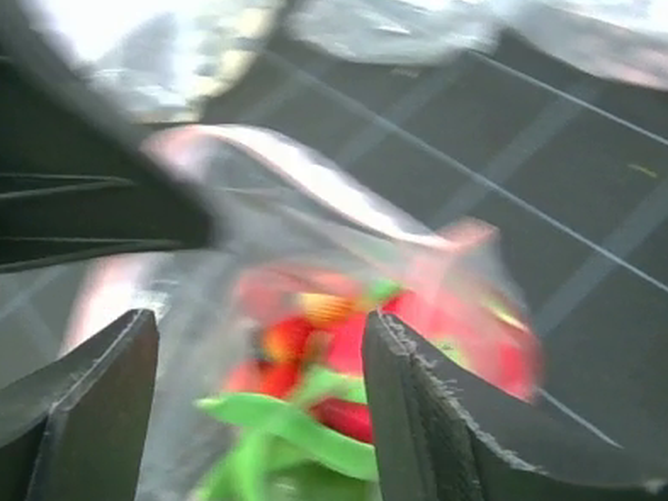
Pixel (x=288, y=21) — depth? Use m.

Roughly 0.661 m from the viewpoint.

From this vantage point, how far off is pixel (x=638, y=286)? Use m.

It's 0.448 m away.

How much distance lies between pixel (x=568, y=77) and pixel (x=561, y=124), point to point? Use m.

Close to 0.054 m.

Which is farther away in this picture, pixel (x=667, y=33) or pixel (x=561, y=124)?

I think pixel (x=561, y=124).

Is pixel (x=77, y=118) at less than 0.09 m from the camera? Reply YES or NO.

NO

